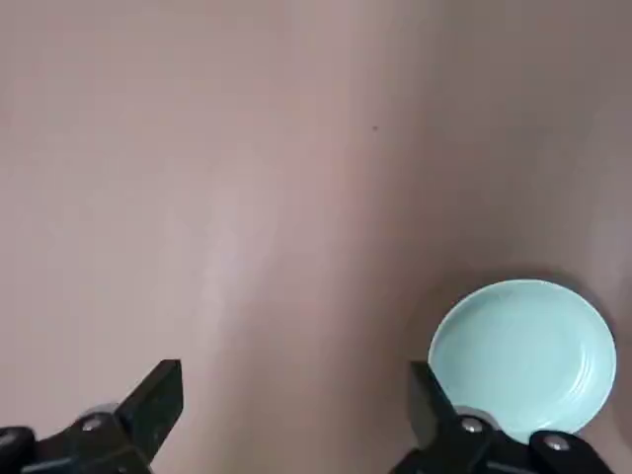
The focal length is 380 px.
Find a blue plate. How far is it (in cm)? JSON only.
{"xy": [523, 353], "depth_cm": 44.1}
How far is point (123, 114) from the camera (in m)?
0.45
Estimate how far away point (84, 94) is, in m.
0.45
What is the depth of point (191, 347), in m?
0.49
